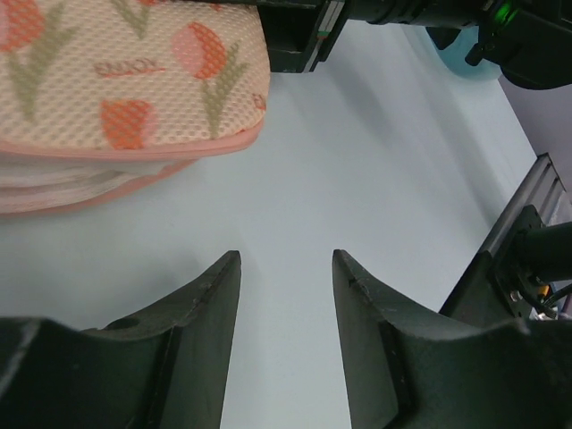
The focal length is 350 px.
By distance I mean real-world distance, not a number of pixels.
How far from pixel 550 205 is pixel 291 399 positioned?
1.849 ft

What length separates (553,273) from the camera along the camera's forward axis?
378 millimetres

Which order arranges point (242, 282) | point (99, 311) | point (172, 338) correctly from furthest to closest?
point (242, 282), point (99, 311), point (172, 338)

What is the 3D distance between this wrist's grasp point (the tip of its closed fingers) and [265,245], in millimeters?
56

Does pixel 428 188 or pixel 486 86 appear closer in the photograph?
pixel 428 188

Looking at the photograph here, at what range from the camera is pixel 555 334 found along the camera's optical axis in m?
0.03

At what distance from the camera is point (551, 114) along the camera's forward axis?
1.938ft

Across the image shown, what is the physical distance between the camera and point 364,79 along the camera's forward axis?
32.7cm

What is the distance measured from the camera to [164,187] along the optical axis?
17.8 cm

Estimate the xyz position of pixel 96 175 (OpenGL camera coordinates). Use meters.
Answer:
(-0.067, 0.013, -0.122)

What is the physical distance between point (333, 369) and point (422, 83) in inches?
13.32

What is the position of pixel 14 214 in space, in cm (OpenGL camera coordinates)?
(-10.7, -0.1, -13.6)

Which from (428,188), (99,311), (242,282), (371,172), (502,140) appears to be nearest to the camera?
(99,311)

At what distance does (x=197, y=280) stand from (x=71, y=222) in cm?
7.6

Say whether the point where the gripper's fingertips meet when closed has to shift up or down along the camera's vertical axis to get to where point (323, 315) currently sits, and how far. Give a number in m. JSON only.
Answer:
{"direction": "down", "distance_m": 0.046}

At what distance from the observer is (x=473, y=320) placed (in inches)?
12.53

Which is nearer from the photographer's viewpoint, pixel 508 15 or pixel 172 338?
pixel 172 338

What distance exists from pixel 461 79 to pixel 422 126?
0.573 ft

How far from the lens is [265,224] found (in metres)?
0.21

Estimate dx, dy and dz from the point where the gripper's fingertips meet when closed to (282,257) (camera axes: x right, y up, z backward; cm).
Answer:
(-0.1, -0.9, -6.0)

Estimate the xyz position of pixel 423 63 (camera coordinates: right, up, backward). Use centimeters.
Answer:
(16.4, 17.9, -42.2)

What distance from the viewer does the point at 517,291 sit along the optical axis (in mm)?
364

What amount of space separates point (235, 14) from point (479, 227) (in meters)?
0.35

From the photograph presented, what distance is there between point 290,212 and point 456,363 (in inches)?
7.01

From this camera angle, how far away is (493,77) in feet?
1.55

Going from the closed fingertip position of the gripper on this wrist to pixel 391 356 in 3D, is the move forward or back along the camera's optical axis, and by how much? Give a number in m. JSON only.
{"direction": "back", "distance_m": 0.082}

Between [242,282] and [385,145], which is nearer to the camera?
[242,282]
